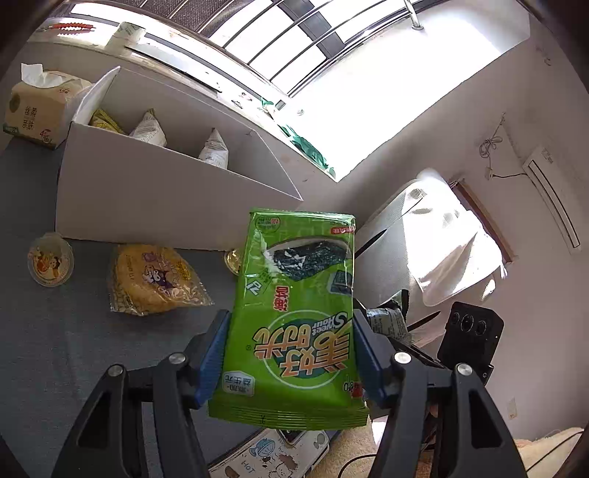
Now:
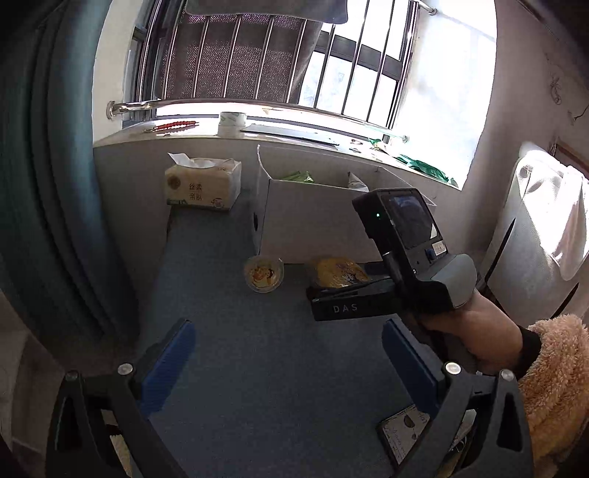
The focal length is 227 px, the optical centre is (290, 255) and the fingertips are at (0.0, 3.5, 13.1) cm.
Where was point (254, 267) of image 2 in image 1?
[37, 253]
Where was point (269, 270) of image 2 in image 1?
[56, 259]
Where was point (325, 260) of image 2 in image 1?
[131, 247]
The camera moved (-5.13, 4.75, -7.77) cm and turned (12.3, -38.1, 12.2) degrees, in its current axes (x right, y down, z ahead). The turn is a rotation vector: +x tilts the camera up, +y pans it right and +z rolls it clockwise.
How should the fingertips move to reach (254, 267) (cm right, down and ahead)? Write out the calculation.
Match in image 1: (37, 253)
Lens distortion: too large to triangulate
Estimated depth ≈ 25.6 cm
Right of the camera = (x − centre x) × depth ÷ focal length = (254 − 290) × 25.6 ÷ 227 = -4.1 cm
Down from the camera = (y − centre y) × depth ÷ focal length = (267 − 255) × 25.6 ÷ 227 = 1.4 cm
Offset = (right, down, depth) − fingertips = (-4.1, 1.4, 25.6) − (0.0, 3.5, 13.1) = (-4.1, -2.1, 12.5) cm
Between the fingers? no
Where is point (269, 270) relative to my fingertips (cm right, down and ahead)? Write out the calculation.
Match in image 1: (56, 259)
Lens distortion: too large to triangulate
Estimated depth ≈ 26.4 cm
Right of the camera = (x − centre x) × depth ÷ focal length = (269 − 290) × 26.4 ÷ 227 = -2.4 cm
Down from the camera = (y − centre y) × depth ÷ focal length = (270 − 255) × 26.4 ÷ 227 = 1.7 cm
Offset = (right, down, depth) − fingertips = (-2.4, 1.7, 26.4) − (0.0, 3.5, 13.1) = (-2.4, -1.8, 13.3) cm
Between the fingers? no
